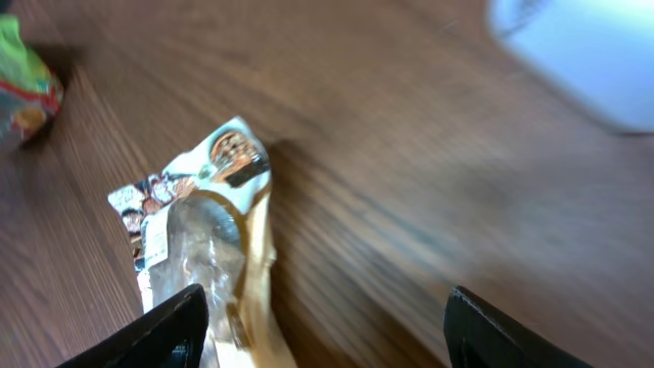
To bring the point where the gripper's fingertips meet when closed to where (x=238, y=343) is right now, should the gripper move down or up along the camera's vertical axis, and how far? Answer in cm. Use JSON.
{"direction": "down", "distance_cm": 4.0}

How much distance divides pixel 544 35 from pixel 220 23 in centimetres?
22.1

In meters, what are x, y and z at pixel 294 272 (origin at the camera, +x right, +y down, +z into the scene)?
(-0.018, 0.055, 0.203)

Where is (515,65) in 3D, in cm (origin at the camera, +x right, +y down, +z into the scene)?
(9.9, -6.0, 16.9)

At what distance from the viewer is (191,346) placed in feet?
0.28

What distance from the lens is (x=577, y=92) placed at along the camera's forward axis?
0.488 ft

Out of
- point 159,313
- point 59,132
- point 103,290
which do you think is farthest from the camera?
point 59,132

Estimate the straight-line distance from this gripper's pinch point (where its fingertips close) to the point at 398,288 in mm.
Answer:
95

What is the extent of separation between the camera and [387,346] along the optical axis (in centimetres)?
17.5

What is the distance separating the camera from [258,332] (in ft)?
0.53

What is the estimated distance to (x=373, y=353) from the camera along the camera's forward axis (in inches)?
7.01

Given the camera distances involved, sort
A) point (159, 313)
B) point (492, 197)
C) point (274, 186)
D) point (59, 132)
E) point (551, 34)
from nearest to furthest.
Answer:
point (159, 313) → point (551, 34) → point (492, 197) → point (274, 186) → point (59, 132)

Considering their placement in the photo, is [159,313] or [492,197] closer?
[159,313]

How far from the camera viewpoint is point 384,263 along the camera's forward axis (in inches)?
7.17

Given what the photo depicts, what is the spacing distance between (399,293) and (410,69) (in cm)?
12.7

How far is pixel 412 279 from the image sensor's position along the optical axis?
0.575 ft

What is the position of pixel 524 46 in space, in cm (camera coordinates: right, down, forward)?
(9.6, -6.5, 15.6)

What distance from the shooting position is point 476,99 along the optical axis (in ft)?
0.57

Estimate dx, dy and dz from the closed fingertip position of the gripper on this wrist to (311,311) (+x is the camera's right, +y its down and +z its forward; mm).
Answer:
(-7, 41, 101)

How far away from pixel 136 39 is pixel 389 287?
0.30 metres

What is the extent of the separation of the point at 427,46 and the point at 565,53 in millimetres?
71

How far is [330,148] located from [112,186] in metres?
0.20

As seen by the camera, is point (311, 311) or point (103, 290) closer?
point (311, 311)

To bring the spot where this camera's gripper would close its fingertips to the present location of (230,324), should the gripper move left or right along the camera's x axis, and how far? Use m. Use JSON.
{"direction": "left", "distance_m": 0.044}

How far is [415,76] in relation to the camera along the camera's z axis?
0.622 feet

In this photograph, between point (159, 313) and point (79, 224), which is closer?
point (159, 313)

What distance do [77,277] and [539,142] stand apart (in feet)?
1.17
